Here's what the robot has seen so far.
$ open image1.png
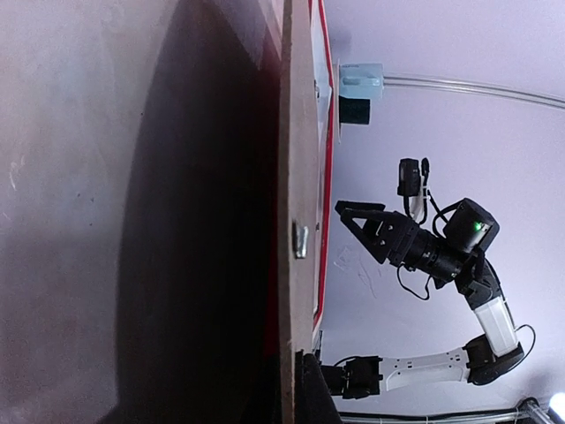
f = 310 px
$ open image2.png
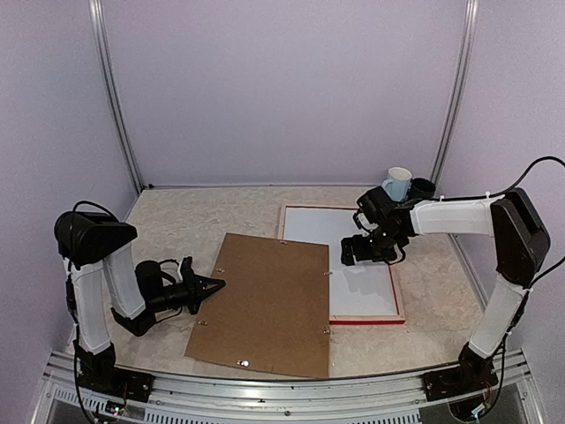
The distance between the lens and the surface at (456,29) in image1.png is 21.6 in.
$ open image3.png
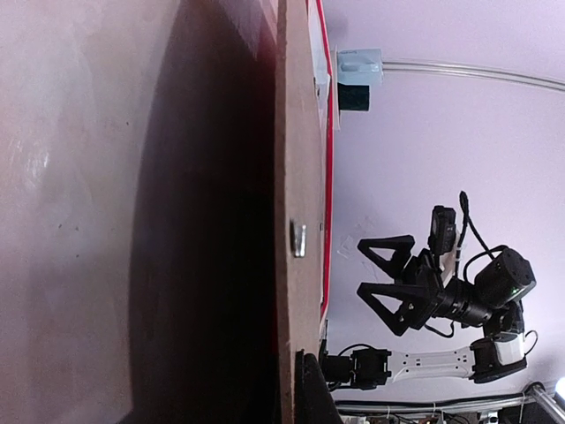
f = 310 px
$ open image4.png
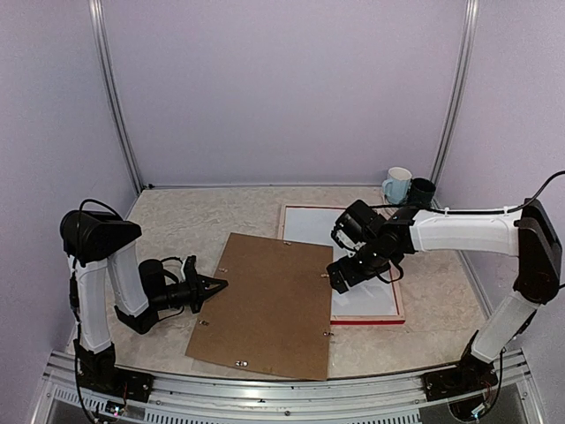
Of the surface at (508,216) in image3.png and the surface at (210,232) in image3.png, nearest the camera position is the surface at (210,232) in image3.png.
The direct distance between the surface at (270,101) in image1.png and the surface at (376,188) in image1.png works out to 27.3 in.
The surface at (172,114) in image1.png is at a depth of 3.6 in.
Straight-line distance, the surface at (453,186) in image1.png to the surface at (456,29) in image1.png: 16.9 in.
